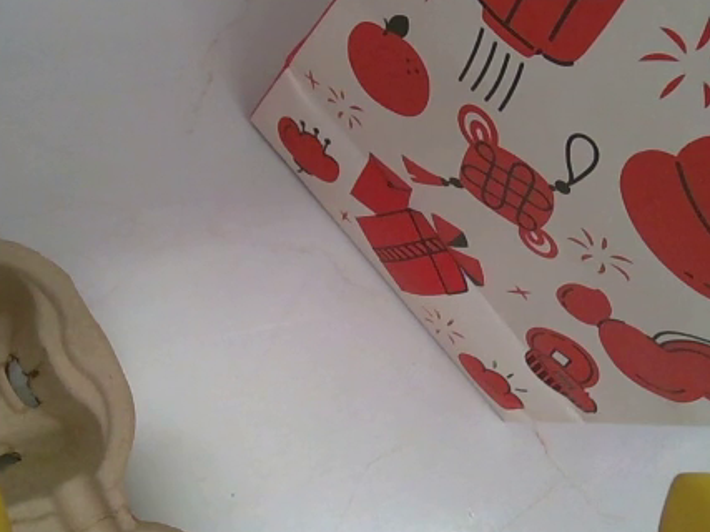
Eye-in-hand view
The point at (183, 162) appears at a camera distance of 0.306 m.
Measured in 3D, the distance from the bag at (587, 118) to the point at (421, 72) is 0.060 m.
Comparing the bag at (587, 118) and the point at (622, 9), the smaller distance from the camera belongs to the point at (622, 9).
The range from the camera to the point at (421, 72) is 0.217 m.
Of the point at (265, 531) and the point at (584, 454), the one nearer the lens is the point at (265, 531).
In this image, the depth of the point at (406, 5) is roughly 0.204 m.
